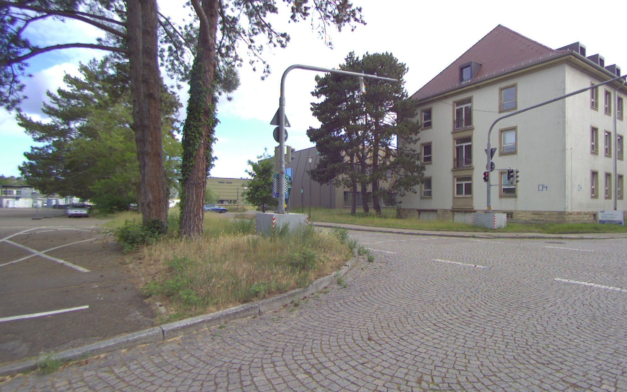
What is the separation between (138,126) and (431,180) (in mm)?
29978

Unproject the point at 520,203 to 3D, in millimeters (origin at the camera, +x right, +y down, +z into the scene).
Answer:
(16771, 584, 27635)

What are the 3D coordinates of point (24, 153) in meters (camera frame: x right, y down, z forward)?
(-30.10, -4.25, 36.02)

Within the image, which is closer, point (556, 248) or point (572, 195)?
point (556, 248)

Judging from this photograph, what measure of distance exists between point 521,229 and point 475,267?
539 inches

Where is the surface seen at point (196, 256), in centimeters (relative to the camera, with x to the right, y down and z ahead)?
(-257, 128, 760)

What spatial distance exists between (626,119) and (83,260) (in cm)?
4422

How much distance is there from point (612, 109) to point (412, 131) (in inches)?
695

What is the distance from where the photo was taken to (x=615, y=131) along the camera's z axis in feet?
103

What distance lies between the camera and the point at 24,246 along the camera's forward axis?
31.2ft

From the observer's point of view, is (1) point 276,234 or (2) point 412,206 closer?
(1) point 276,234

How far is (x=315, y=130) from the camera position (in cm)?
3460

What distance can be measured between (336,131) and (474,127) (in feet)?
49.8

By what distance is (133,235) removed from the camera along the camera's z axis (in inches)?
375

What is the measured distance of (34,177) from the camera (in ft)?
117

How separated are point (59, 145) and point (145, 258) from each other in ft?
125

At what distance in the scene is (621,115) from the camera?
32.3 meters

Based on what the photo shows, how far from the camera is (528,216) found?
27047 mm

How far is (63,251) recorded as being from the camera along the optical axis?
29.3 ft

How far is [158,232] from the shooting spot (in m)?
8.90

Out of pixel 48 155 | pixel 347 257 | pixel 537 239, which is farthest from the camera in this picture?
pixel 48 155

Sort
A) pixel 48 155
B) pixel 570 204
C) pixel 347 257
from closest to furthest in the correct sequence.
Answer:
1. pixel 347 257
2. pixel 570 204
3. pixel 48 155

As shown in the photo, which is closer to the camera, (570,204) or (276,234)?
(276,234)
